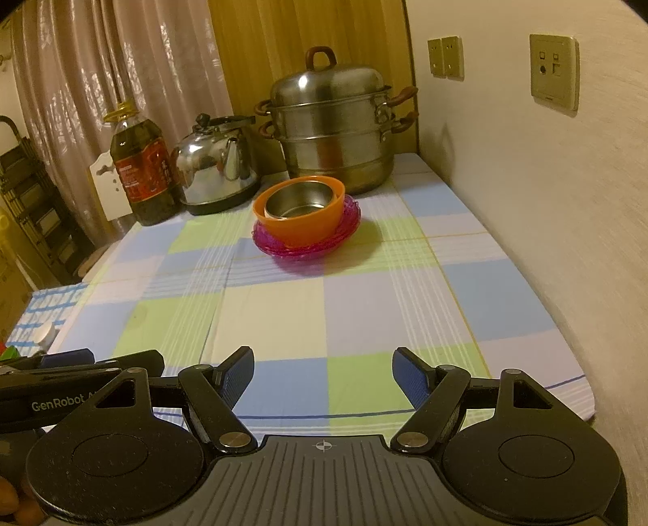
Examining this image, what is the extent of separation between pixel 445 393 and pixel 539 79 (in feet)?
1.248

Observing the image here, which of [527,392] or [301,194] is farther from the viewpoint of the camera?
[301,194]

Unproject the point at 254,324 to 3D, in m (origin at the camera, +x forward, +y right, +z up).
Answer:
(0.404, -0.090, -0.063)

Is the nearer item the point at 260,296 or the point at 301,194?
the point at 260,296

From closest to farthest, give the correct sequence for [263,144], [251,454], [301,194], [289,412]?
[251,454] < [289,412] < [301,194] < [263,144]

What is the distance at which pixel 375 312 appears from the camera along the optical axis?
384 millimetres

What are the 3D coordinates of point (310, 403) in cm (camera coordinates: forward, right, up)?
(29.9, -1.1, -13.1)

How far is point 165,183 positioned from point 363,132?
53.2cm

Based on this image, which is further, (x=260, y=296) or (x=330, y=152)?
(x=330, y=152)

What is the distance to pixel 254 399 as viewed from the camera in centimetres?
31.2

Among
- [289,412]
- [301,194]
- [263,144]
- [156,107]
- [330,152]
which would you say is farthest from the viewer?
[156,107]

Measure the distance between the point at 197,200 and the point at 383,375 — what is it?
624 mm

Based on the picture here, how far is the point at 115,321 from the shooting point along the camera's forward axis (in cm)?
45.9

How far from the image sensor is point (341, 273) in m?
0.456

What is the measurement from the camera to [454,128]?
1.780 feet

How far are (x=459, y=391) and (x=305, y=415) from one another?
245 mm

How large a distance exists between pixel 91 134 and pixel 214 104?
36.40 inches

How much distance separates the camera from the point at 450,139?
57.8cm

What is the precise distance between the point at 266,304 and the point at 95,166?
5.480 feet

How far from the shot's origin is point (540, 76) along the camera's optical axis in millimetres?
223

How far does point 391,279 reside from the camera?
16.83 inches

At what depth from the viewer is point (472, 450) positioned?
0.163 feet

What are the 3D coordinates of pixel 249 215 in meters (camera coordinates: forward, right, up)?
(0.672, -0.164, 0.144)
